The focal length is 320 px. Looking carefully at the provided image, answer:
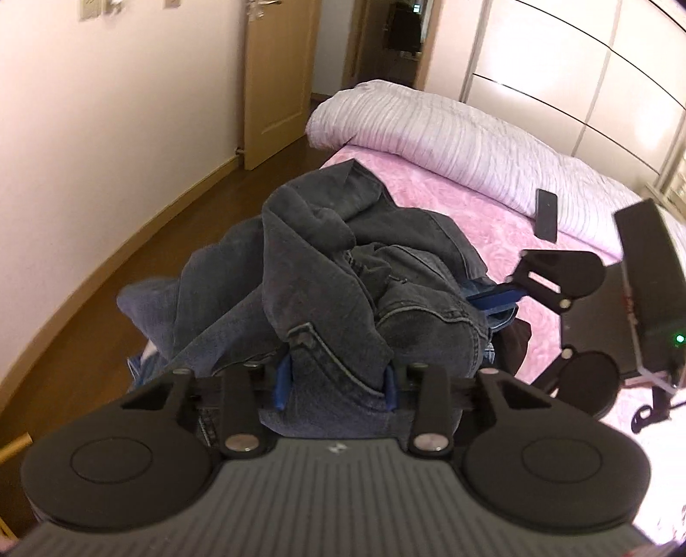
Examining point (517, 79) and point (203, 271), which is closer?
point (203, 271)

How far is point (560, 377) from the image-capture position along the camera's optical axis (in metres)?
0.167

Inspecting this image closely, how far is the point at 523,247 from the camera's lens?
2.373 ft

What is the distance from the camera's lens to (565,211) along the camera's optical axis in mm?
763

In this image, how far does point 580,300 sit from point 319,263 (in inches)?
7.45

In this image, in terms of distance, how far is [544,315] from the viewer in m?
0.580

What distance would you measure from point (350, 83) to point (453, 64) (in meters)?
1.448

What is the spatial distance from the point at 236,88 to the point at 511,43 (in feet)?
5.612

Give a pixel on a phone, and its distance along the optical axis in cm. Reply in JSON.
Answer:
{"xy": [546, 215], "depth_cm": 76.2}

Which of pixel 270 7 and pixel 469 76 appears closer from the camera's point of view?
pixel 270 7

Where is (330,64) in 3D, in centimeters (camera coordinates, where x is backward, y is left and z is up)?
(-255.4, 11.6, 204.2)

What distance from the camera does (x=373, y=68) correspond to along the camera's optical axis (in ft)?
9.738

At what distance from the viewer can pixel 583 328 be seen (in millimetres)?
173

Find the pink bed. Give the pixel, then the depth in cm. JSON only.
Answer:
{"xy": [431, 200], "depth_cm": 78.2}

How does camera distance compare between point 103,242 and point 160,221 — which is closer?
point 103,242

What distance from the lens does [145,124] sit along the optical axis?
1.026 meters

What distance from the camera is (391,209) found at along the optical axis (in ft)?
1.173

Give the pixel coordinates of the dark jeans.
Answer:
(327, 265)

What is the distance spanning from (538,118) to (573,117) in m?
0.275

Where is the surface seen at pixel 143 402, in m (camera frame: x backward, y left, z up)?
(-0.072, 0.056, -0.035)
